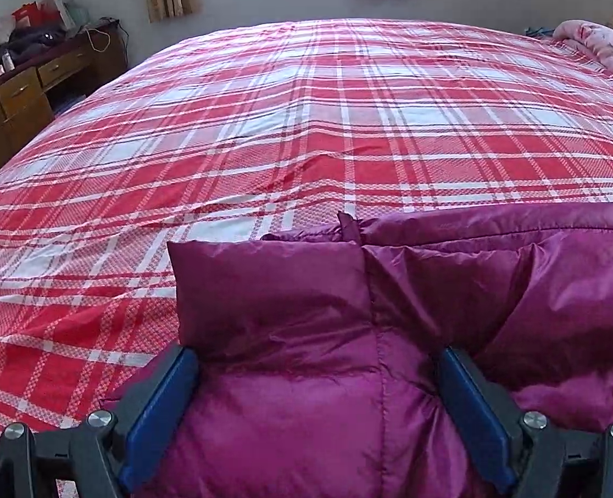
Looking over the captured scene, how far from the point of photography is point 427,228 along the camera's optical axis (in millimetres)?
119

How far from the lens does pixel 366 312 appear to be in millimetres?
112

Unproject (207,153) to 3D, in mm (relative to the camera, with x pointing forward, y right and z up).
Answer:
(285, -87, 85)

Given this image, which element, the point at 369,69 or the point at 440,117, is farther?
the point at 369,69

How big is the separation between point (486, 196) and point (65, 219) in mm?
330

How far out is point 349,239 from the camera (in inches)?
4.80

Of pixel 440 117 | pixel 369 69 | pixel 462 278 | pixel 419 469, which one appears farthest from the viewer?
pixel 369 69

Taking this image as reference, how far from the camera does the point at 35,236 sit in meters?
0.228

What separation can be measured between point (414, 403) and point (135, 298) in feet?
0.485

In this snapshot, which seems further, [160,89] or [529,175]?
[160,89]

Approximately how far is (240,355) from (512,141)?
28.5 cm

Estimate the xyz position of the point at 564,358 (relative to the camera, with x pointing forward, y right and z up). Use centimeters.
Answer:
(9.2, 9.3, -3.9)

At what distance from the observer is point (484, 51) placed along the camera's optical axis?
55.2 centimetres

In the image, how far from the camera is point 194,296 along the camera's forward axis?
4.43 inches

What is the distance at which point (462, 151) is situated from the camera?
24.3 cm

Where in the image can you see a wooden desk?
(32, 98)

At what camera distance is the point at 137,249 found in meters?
0.204

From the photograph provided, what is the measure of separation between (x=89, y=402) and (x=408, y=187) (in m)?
0.218
